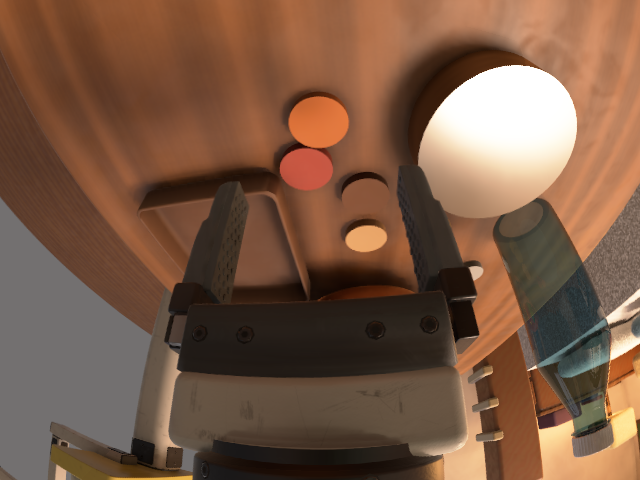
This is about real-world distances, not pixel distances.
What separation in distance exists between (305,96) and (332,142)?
0.113 feet

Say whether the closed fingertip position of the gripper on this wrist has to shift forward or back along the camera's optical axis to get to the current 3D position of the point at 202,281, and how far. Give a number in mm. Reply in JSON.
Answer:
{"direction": "back", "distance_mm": 36}

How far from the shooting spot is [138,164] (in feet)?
0.636

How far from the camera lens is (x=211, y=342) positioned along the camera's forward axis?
0.068m

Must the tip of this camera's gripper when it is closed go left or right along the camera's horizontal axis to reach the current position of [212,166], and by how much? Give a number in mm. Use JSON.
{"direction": "left", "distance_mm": 78}

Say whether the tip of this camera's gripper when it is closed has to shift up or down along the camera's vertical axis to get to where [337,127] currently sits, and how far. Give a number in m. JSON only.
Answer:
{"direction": "up", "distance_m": 0.044}

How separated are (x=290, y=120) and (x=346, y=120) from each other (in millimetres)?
33

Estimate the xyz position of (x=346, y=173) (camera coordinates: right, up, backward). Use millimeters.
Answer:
(19, 48, -207)

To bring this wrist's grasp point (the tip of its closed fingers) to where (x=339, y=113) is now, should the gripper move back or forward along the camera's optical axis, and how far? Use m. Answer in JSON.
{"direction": "forward", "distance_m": 0.033}

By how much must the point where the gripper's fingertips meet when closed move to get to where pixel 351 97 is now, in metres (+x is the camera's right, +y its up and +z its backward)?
(0.019, 0.061, -0.033)

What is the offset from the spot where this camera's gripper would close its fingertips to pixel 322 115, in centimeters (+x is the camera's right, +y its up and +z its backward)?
(0.2, 4.9, -3.5)

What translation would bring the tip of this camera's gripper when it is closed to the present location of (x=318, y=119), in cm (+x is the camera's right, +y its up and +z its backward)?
(-0.1, 4.8, -3.7)

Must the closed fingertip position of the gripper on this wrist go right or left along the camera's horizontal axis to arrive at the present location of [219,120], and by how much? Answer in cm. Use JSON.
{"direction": "left", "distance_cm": 6.4}

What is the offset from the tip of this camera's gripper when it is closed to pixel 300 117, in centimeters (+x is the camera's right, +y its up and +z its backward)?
(-1.1, 4.9, -3.6)

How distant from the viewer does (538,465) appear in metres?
0.723

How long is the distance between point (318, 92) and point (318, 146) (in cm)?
3.5

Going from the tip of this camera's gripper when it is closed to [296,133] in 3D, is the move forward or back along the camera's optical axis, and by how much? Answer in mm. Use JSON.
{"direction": "forward", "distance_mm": 44}

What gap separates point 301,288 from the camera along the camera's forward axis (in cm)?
31.9

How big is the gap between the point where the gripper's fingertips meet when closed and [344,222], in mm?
122

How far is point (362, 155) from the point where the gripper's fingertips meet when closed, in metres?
0.080
